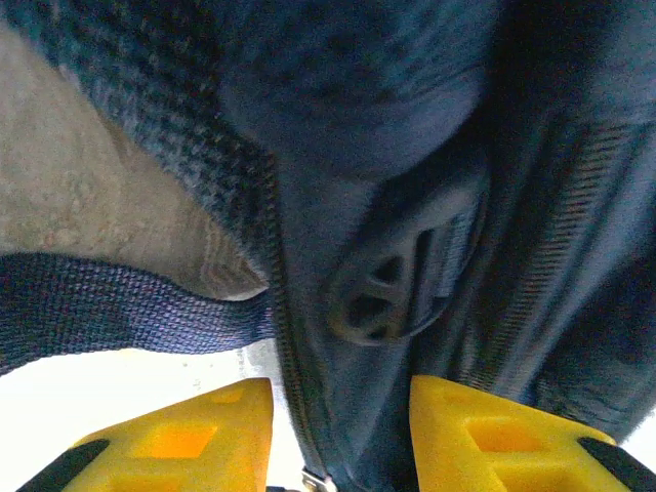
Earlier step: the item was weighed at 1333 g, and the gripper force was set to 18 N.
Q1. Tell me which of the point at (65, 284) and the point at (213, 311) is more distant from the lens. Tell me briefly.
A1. The farther one is the point at (213, 311).

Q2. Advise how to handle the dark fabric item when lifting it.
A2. Grip a thick, sturdy part of the fabric firmly and lift slowly so that loose parts don't snag.

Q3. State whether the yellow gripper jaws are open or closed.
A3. The yellow gripper jaws are open, with a gap between them.

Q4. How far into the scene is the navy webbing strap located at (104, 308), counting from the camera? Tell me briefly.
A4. Depth: 0.090 meters.

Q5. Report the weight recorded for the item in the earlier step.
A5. The item was weighed at 1333 g.

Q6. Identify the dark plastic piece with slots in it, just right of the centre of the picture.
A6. It is a plastic strap adjuster buckle.

